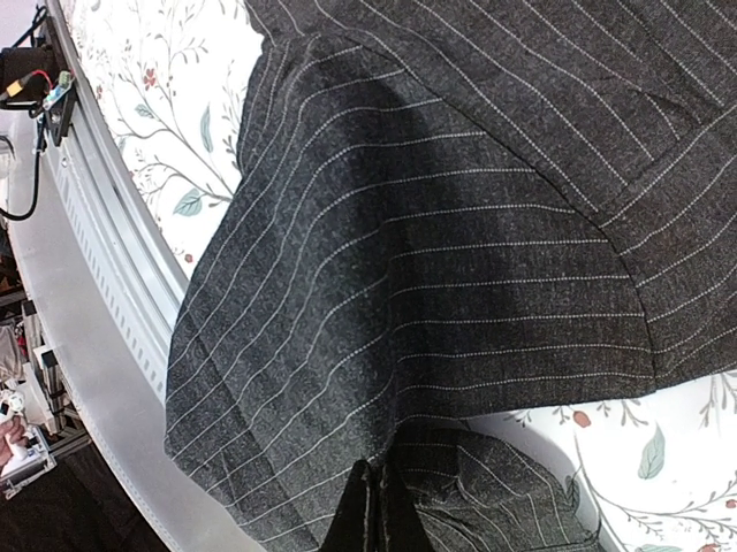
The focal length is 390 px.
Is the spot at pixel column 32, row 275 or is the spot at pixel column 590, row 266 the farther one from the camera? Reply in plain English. Looking at the spot at pixel column 32, row 275 and the spot at pixel column 590, row 266, the one further back is the spot at pixel column 32, row 275.
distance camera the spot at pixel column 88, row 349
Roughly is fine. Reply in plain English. The camera depth at the spot at pixel column 88, row 349 is 15 in.
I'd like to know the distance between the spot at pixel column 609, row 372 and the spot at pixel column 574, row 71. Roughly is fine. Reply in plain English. The Euclidean distance from the spot at pixel column 609, row 372 to the spot at pixel column 574, row 71 measures 4 in.
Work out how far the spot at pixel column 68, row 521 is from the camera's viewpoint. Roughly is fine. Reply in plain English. The spot at pixel column 68, row 521 sits 20 in from the camera.
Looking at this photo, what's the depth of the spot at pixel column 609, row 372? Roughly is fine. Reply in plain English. The estimated depth of the spot at pixel column 609, row 372 from the camera is 4 in.
